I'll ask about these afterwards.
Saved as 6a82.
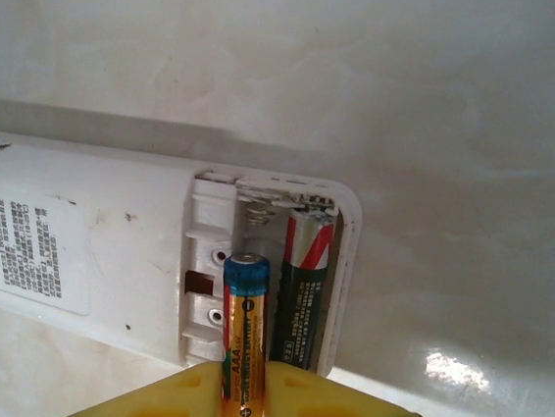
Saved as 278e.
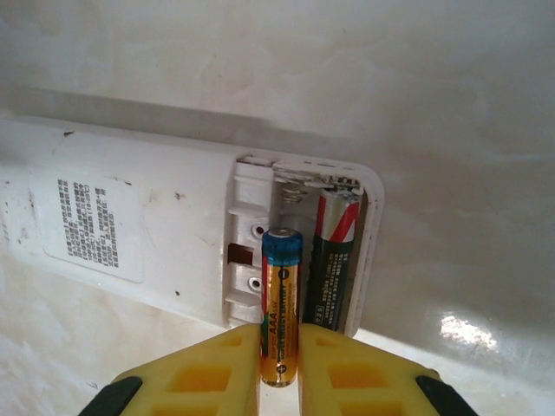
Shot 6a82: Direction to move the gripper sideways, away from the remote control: right.
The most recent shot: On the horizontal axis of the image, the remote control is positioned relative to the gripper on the left.
